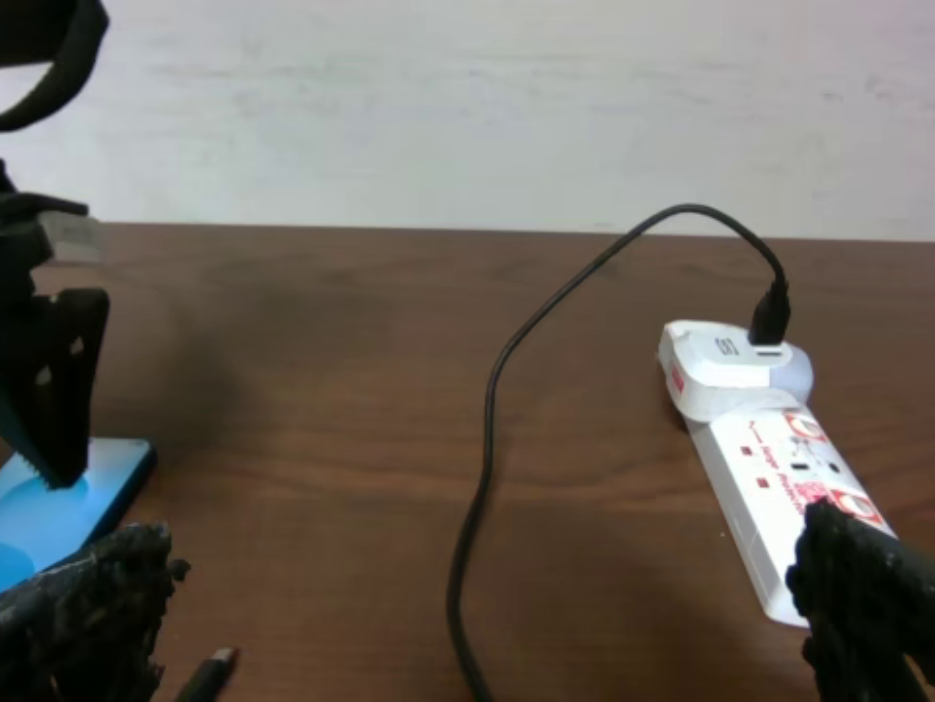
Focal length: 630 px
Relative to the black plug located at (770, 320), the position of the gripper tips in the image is lower.
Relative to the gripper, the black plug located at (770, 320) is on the right.
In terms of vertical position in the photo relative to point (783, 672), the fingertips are further up.
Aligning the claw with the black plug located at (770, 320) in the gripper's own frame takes 16 cm to the right and 5 cm down.
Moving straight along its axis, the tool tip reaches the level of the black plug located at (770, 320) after 23 cm.
